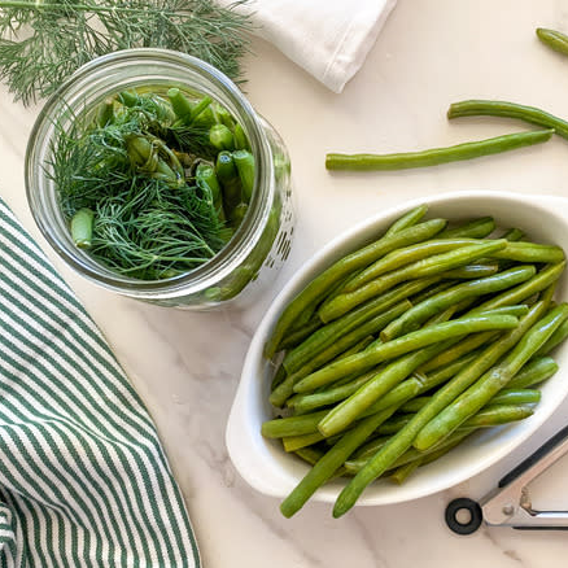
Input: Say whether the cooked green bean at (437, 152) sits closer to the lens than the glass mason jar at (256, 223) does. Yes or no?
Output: no
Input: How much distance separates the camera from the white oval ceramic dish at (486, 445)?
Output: 56.7 cm
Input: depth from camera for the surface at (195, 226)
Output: 53.0 cm
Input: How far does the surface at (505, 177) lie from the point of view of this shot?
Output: 62.8 cm
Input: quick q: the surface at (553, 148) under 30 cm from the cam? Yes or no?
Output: no
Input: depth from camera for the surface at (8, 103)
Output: 64.5 cm
